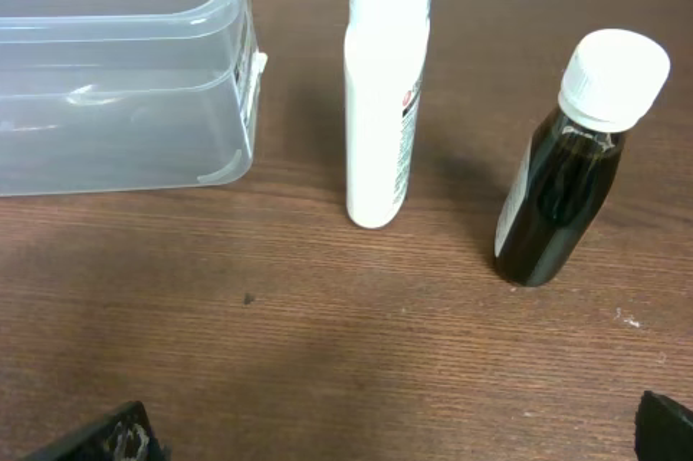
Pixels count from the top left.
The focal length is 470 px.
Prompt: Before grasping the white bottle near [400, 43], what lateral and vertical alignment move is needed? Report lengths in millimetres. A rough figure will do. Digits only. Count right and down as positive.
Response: 8, -71

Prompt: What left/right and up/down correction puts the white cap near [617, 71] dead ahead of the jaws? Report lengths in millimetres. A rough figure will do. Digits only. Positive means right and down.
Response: 77, -64

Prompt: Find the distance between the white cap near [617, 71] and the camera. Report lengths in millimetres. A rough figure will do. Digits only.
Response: 149

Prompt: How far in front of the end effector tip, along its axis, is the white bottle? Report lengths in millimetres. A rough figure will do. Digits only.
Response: 112

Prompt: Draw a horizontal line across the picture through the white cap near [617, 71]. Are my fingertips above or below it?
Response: below

